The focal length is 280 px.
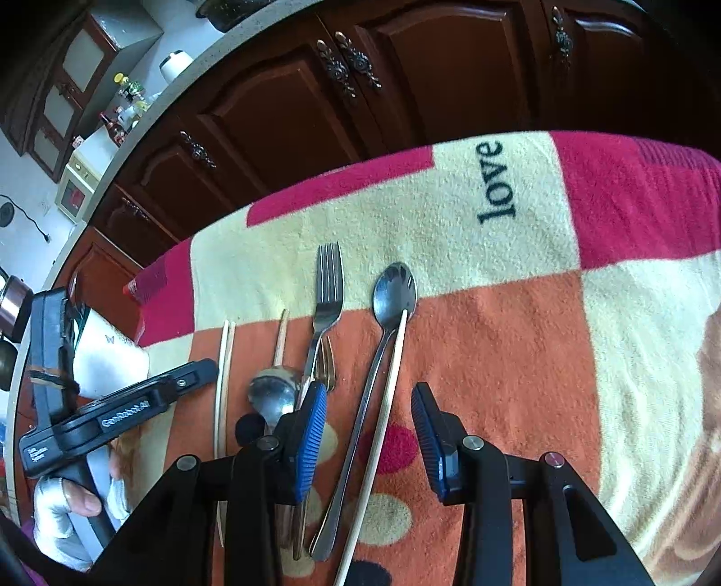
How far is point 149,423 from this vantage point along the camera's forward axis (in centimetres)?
23.8

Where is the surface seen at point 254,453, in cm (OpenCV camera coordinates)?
(-3.1, 3.8, 6.8)

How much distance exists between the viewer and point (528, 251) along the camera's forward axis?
142 mm

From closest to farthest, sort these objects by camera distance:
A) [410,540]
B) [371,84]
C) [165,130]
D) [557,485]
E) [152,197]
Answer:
1. [557,485]
2. [410,540]
3. [371,84]
4. [165,130]
5. [152,197]

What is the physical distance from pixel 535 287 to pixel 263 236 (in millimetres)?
205

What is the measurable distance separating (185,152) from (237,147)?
0.16 metres

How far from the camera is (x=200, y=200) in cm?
67.1

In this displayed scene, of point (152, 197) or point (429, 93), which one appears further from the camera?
point (152, 197)

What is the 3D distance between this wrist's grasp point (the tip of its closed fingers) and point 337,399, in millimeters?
41

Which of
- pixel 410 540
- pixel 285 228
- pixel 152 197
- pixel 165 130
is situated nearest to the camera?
pixel 410 540

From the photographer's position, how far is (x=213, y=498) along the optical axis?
5.7 cm

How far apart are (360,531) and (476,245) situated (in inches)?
7.04

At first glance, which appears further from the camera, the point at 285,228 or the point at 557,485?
the point at 285,228

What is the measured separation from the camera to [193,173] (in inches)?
22.85

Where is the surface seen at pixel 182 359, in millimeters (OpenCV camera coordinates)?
(-197, 43, 255)

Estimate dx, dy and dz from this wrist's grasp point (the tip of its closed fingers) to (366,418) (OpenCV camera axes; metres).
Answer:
(0.001, 0.019, 0.022)

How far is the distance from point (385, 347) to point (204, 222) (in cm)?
86.0

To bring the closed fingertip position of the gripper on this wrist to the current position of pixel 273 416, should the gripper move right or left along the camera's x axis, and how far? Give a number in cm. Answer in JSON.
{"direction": "left", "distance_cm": 5.7}

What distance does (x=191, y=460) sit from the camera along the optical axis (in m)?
0.06

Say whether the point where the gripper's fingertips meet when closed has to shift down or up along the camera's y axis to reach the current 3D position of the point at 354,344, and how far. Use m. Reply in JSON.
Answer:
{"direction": "up", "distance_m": 0.021}

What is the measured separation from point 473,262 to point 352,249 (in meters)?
0.08

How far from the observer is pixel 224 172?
0.59m

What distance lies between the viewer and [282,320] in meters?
0.21

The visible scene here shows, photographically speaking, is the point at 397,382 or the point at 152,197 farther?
the point at 152,197

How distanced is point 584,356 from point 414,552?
137 mm

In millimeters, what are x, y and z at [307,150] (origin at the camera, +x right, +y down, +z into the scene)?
(-128, -386, 541)

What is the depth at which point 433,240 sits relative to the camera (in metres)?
0.17
